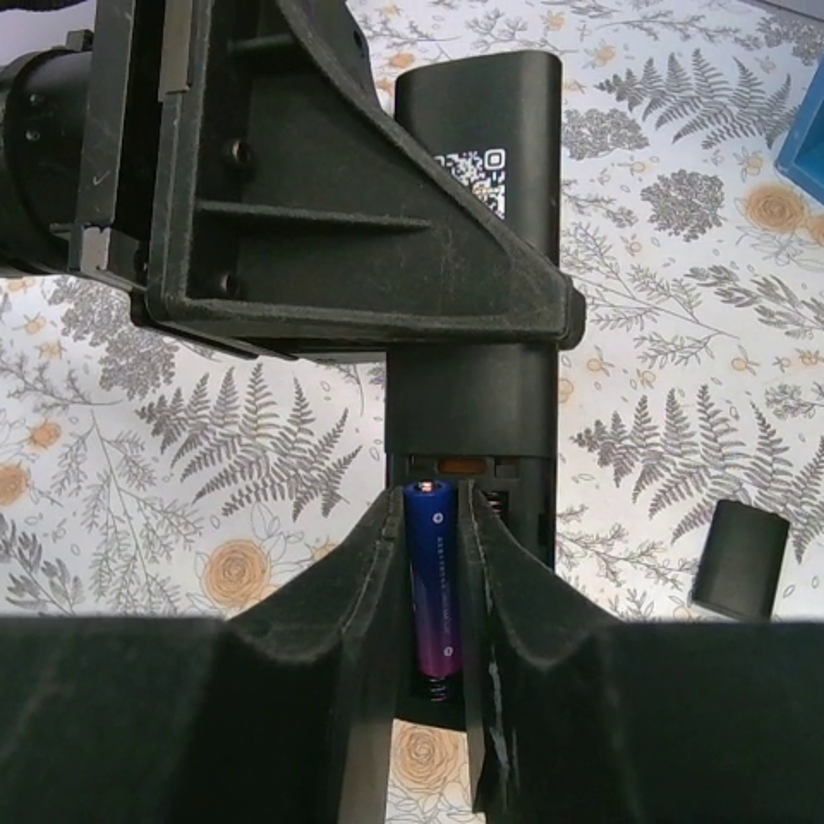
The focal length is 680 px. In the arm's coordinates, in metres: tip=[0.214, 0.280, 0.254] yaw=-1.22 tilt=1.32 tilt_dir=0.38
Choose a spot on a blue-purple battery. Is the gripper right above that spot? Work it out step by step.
Blue-purple battery: pixel (433, 591)
Where the gripper would land: (432, 506)
Offset right in the picture ~ 0.001 m
Offset up in the picture ~ -0.020 m
Picture right, in the arm's axes = (cos(yaw), sin(yaw)) = (cos(-1.22), sin(-1.22)) = (0.344, -0.939)
Picture up, in the arm's axes = (-sin(yaw), cos(yaw)) = (0.939, 0.344)
Move = offset right * picture right + offset up * picture up = 0.001 * (0.344, -0.939) + (-0.020) * (0.939, 0.344) = (-0.018, -0.008) m
New position = tip + move = (0.214, 0.280) + (-0.018, -0.008) = (0.196, 0.272) m
Distance to move = sqrt((-0.018)**2 + (-0.008)**2) = 0.01970 m
Lined up (within 0.02 m)? 0.01970 < 0.02, so yes
